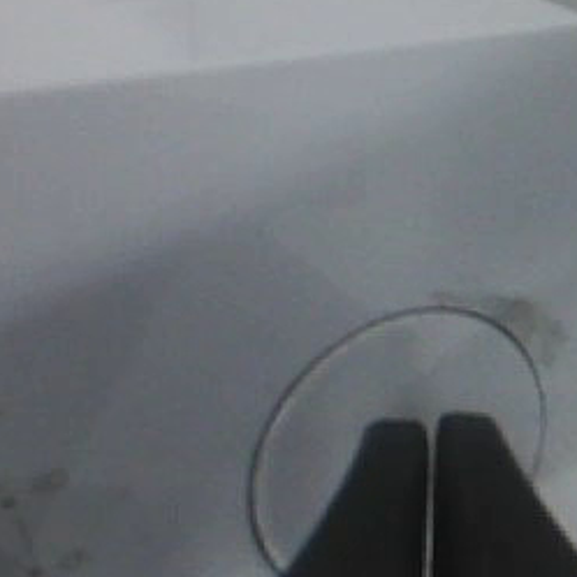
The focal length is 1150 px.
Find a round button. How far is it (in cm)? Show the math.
Pixel: (425, 362)
Opposite edges: (251, 475), (532, 366)
Apparent size = sqrt((532 - 251)**2 + (475 - 366)**2) = 301 px
True size ~ 3.3 cm
Depth = focal length * true size / apparent size = 1150 * 3.3 / 301 = 12.6 cm
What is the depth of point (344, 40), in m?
0.114
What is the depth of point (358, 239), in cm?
11.5
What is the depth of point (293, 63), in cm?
10.8
